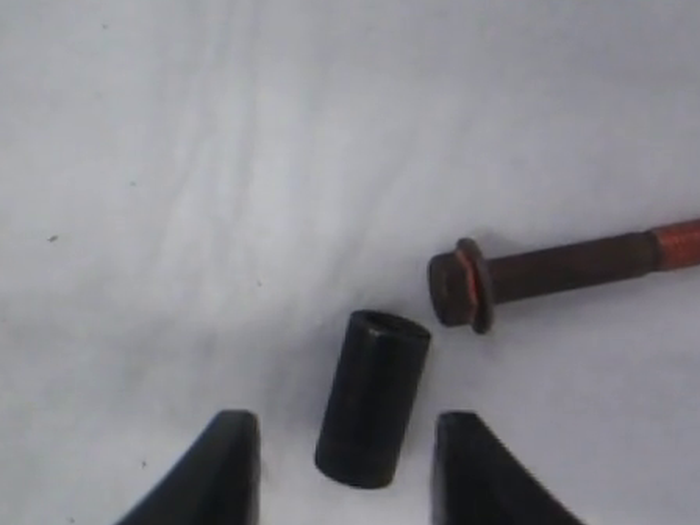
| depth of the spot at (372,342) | 0.160 metres |
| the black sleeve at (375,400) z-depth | 0.162 metres |
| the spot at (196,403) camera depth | 0.177 metres |
